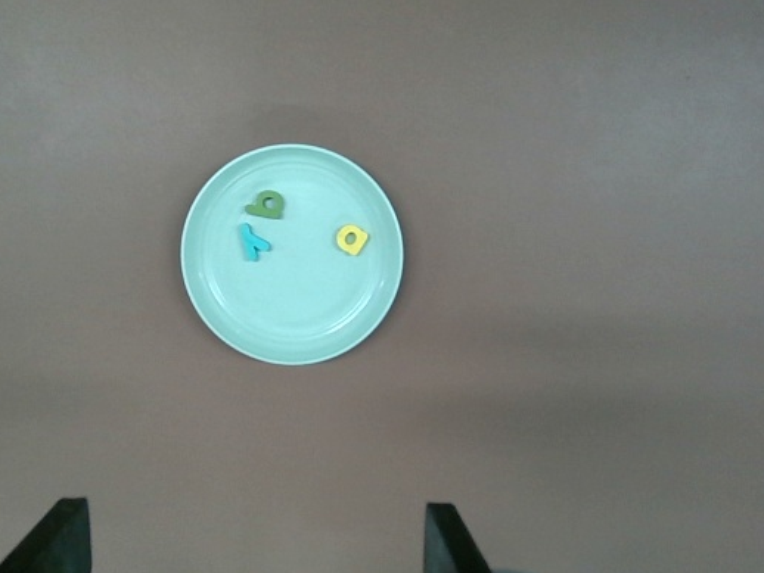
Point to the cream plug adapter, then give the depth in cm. I can't tell, because I don't see any cream plug adapter.
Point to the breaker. I'd need a view that shows the breaker, and this one doesn't.
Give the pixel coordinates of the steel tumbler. I can't answer that: there isn't a steel tumbler in the photo.
